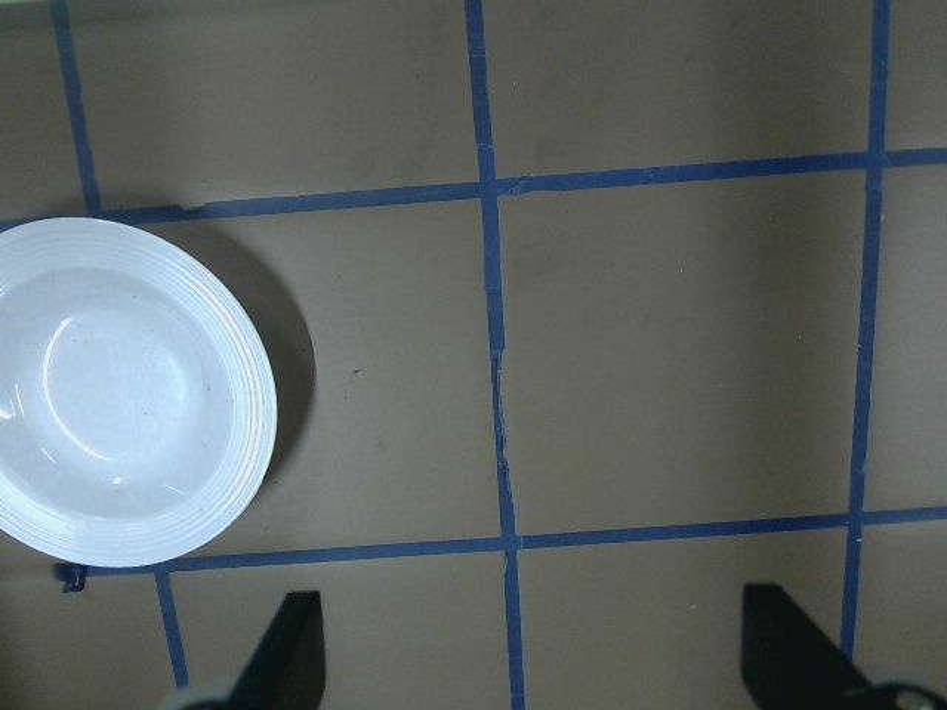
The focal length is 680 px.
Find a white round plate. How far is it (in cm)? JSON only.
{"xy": [139, 392], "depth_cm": 44.0}
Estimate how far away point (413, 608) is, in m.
0.484
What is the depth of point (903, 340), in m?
0.441
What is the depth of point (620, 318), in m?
0.439
